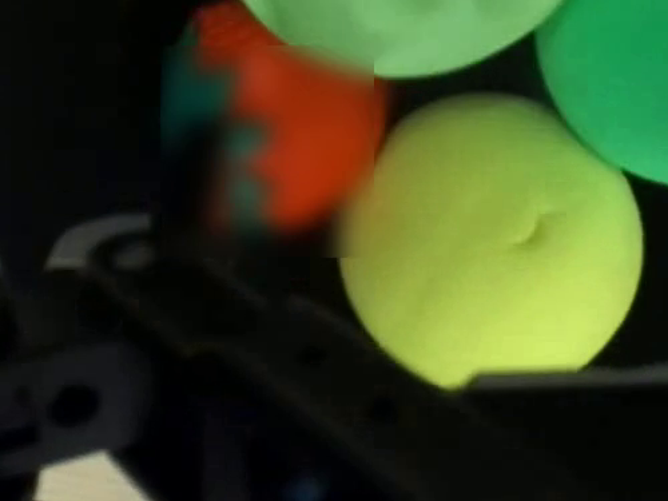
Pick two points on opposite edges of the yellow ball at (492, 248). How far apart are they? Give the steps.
True size ≈ 5.6 cm
Opposite edges: (373, 176), (620, 326)
Size in pixels = sqrt((620 - 373)^2 + (326 - 176)^2) = 289 px
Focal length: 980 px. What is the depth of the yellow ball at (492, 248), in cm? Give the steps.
Depth = focal length * true size / size in pixels = 980 * 5.6 / 289 = 19.0 cm
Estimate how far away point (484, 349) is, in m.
0.179
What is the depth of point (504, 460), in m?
0.076
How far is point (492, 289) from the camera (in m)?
0.178
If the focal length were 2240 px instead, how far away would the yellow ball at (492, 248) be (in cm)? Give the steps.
Depth = focal length * true size / size in pixels = 2240 * 5.6 / 289 = 43.4 cm
